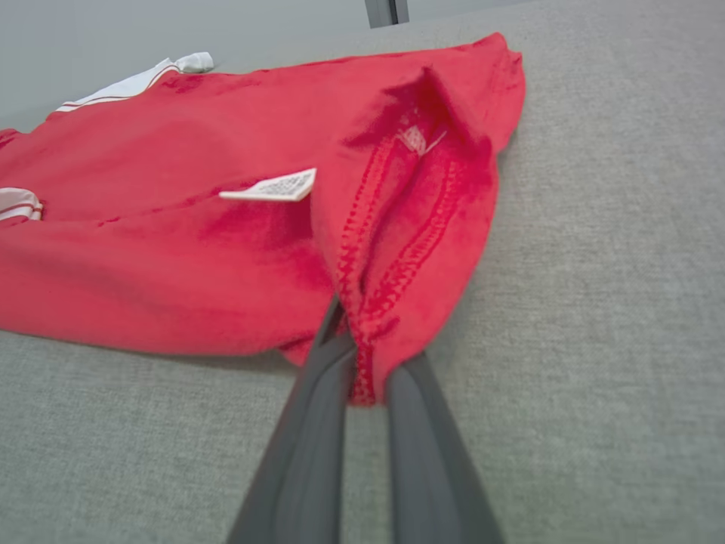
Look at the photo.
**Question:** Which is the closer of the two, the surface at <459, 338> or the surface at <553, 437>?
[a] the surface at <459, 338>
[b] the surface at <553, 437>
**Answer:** [b] the surface at <553, 437>

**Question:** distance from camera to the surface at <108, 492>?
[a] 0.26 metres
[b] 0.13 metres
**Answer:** [b] 0.13 metres

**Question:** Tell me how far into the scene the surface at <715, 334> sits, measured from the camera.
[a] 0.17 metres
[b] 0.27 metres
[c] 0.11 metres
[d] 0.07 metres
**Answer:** [c] 0.11 metres

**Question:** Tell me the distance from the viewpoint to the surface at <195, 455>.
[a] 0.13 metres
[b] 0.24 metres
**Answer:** [a] 0.13 metres

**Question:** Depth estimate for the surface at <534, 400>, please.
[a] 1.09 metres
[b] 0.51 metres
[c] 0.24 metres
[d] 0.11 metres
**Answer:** [d] 0.11 metres

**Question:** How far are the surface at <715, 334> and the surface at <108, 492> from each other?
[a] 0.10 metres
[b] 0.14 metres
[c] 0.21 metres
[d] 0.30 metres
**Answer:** [c] 0.21 metres

